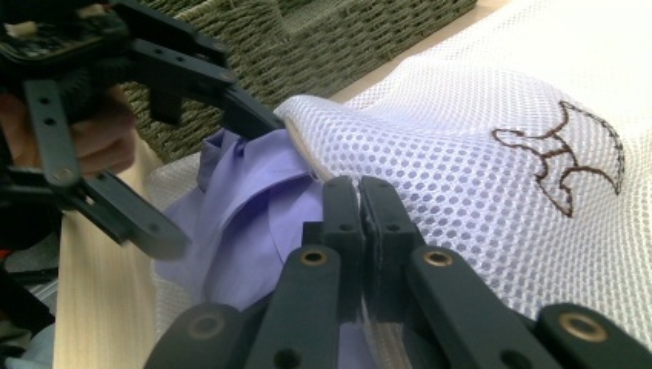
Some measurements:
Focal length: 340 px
Question: Measure the straight-line distance from the spot at pixel (x=466, y=146) to the spot at pixel (x=223, y=252). Answer in inches.
Answer: 4.3 in

Question: quick check: the spot at pixel (x=360, y=308) or the spot at pixel (x=103, y=33) closer to cam?
Answer: the spot at pixel (x=360, y=308)

Question: Based on this photo, what's the distance between the spot at pixel (x=360, y=308) and the spot at pixel (x=615, y=19), in inches?
Answer: 13.4 in

Question: how far is the spot at pixel (x=103, y=33) from the spot at pixel (x=368, y=303) in real life
Answer in inches.
Answer: 6.2 in

Question: From where this photo was taken, how far away is the spot at pixel (x=466, y=146), in inches?
Answer: 5.5 in

